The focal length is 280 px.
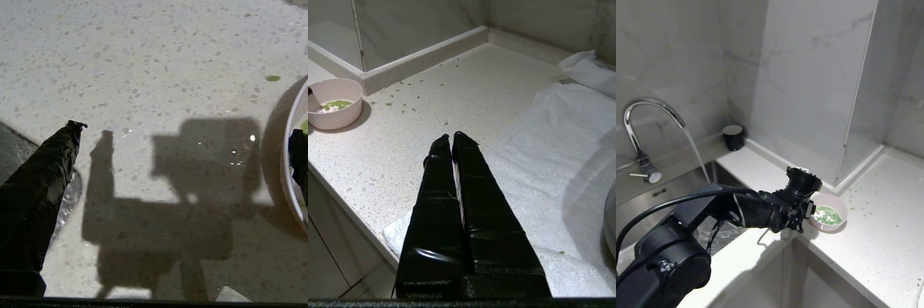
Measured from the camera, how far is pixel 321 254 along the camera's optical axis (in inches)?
29.37

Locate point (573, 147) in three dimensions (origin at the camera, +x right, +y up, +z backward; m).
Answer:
(0.177, 0.010, -0.469)

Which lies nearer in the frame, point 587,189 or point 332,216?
point 587,189

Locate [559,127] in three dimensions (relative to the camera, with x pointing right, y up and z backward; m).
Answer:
(0.166, 0.045, -0.504)

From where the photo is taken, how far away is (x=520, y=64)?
691 mm

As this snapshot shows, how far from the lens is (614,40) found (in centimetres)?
61.1

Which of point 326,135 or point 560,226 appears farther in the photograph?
point 326,135

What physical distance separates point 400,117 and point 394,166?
0.13 meters

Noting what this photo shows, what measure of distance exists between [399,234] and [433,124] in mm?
230

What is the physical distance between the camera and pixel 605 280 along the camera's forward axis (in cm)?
31.4

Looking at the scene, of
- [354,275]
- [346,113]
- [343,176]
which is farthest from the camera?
[354,275]

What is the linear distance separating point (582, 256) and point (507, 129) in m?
0.24

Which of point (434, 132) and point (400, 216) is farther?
point (434, 132)

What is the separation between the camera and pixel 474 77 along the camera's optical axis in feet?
2.10

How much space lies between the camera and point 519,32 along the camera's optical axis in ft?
2.42

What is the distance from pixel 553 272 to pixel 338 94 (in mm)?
479

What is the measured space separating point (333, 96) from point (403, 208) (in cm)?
30.6

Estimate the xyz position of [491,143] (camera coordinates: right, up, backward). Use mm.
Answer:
(47, 17, -476)

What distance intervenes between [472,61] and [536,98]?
0.701 feet

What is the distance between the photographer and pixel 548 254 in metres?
0.33

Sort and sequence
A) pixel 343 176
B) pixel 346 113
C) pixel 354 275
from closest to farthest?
pixel 343 176, pixel 346 113, pixel 354 275

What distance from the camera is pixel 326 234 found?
2.362 ft

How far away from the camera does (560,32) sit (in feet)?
2.20
